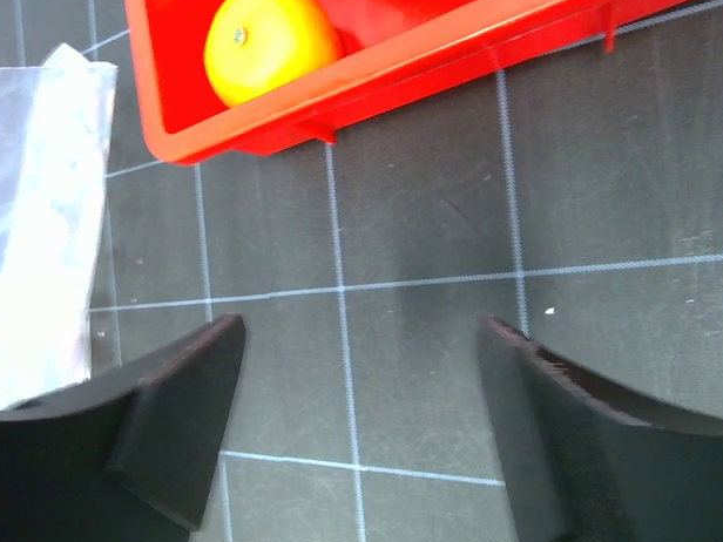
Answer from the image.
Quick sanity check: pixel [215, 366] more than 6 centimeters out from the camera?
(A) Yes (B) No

A

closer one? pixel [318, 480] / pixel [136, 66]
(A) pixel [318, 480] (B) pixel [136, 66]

B

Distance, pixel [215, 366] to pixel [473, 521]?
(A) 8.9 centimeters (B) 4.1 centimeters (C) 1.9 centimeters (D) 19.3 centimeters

D

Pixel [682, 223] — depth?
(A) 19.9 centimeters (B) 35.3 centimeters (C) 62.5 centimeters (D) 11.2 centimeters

A

